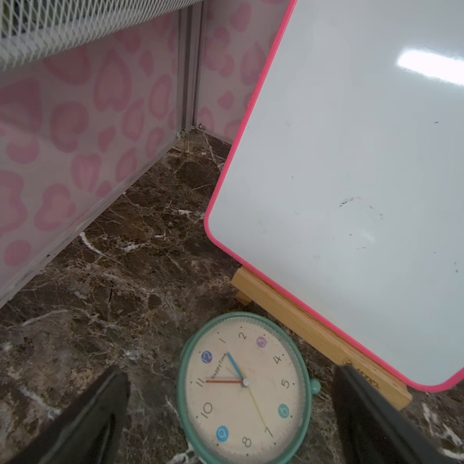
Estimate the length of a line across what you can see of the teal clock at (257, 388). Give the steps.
Physical span ≈ 13.1 cm
Opposite edges: (176, 388), (319, 388)
Span in the image = 319 − 176 = 143 px
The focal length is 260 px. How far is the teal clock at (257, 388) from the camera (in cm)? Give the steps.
Depth = focal length × physical span ÷ span in the image = 260 × 13.1 ÷ 143 = 23.8 cm
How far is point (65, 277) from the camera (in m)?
0.299
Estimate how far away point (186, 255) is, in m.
0.343
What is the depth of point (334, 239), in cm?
22.7
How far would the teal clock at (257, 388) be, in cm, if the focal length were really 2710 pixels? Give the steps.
Depth = focal length × physical span ÷ span in the image = 2710 × 13.1 ÷ 143 = 248.3 cm
